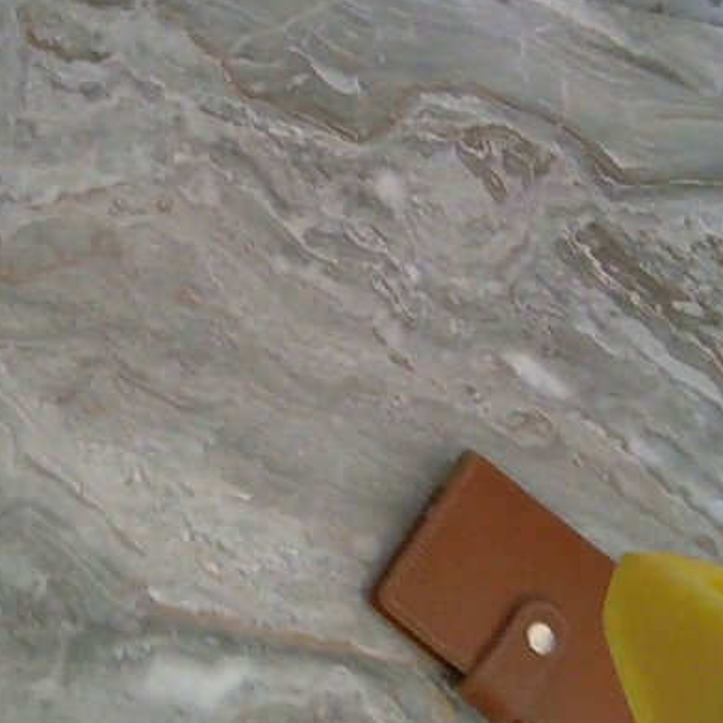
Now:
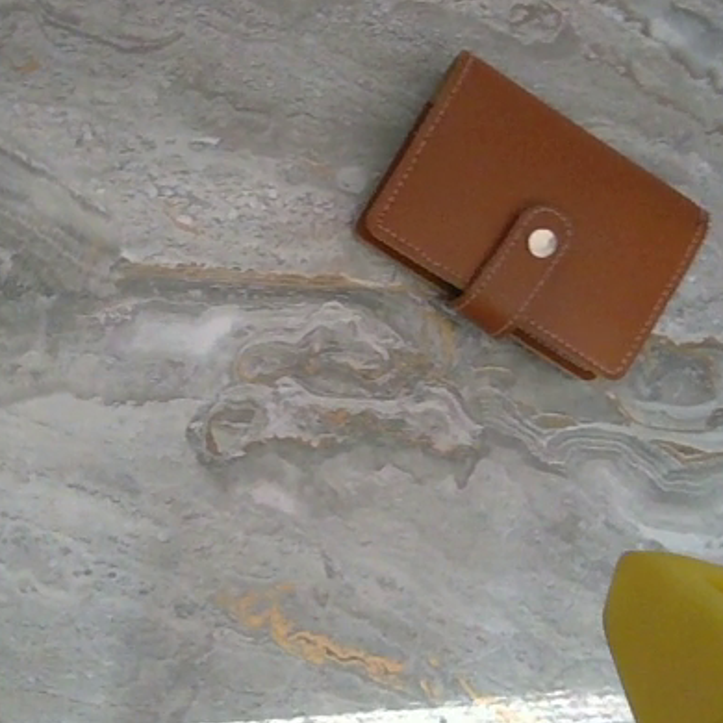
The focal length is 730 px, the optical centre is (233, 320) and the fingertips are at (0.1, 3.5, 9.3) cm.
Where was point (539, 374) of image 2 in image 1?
out of view
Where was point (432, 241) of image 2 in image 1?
[439, 622]
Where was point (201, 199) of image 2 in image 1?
[228, 549]
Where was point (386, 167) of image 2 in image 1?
[398, 542]
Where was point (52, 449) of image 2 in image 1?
out of view
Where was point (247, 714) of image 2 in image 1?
out of view
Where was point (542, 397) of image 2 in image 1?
out of view
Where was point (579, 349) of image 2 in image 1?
out of view
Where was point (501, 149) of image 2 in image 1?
[502, 541]
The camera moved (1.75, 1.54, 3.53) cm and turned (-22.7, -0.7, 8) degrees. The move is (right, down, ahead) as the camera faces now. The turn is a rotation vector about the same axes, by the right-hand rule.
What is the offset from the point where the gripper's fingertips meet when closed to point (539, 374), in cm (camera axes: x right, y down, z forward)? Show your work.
Same point in image 1: out of view, so can't triangulate
Depth by eye ≈ 26.5 cm
Right of the camera = (x - centre x) × depth / focal length = (539 - 233) × 26.5 / 730 = 11.1 cm
Down from the camera = (y - centre y) × depth / focal length = (374 - 320) × 26.5 / 730 = 2.0 cm
Offset = (right, down, depth) - fingertips = (11.1, 2.0, 26.5) - (0.1, 3.5, 9.3) = (11.0, -1.5, 17.2) cm
Between the fingers? no
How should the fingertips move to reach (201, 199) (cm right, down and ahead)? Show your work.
Same point in image 1: (228, 549)
Lens distortion: small
Without the rotation = (228, 549) rotated by (22.7, 0.7, -8) degrees = (248, 251)
Parallax in y = 251 - 199 = 52 px
Pixels from centre = 251 - 320 = -69 px
Depth = (focal length × move down - pixels from centre × move ahead) / parallax = (730 × 1.54 - (-69) × 3.53) / 52 = (1124.2 - (-243.57)) / 52 = 1367.77 / 52 = 26.3 cm
Right of the camera = (x - centre x) × depth / focal length = (201 - 233) × 26.3 / 730 = -1.2 cm
Down from the camera = (y - centre y) × depth / focal length = (199 - 320) × 26.3 / 730 = -4.4 cm
Offset = (right, down, depth) - fingertips = (-1.2, -4.4, 26.3) - (0.1, 3.5, 9.3) = (-1.3, -7.9, 17.0) cm
Between the fingers? no
